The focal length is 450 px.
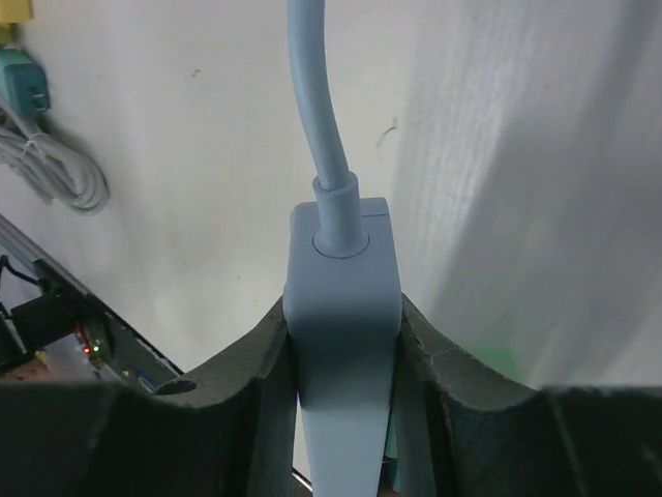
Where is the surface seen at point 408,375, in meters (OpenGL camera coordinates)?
(0.017, -0.028, -0.099)

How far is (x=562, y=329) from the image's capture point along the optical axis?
17.6 cm

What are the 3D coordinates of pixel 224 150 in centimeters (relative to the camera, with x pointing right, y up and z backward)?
(-6.4, 6.0, -27.5)

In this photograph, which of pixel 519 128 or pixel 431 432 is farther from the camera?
pixel 519 128

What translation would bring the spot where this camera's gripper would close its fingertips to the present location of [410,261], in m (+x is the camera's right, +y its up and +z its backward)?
(0.034, 0.011, -0.065)

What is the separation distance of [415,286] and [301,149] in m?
0.09

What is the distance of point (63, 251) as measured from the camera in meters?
0.57

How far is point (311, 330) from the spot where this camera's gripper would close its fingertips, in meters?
0.04

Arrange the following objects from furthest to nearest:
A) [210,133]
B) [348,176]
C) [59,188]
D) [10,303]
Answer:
[10,303] → [59,188] → [210,133] → [348,176]

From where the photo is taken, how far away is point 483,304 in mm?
196

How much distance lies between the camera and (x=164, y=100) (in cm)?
29.8

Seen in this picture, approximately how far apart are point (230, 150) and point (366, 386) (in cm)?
19.2

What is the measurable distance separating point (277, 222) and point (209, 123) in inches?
2.91

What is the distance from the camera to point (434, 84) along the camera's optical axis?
17.2 centimetres

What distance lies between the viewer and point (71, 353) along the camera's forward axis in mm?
748

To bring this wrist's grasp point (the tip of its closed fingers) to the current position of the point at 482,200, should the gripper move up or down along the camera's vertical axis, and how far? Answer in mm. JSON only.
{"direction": "up", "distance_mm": 37}

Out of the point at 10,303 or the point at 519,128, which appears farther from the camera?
the point at 10,303

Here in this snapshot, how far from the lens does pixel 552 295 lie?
0.568 feet

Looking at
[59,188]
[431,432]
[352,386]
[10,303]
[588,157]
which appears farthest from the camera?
[10,303]

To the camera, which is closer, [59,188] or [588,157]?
[588,157]

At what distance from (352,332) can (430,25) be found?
0.12m

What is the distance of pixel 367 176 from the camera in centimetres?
21.1

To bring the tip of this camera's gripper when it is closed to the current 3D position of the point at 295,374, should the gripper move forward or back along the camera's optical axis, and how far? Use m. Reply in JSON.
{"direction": "back", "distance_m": 0.024}

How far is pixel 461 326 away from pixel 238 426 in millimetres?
160

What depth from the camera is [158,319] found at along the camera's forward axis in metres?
0.45

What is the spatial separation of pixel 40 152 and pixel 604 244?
449 mm

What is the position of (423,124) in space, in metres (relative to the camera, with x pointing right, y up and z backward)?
(0.038, 0.051, -0.182)
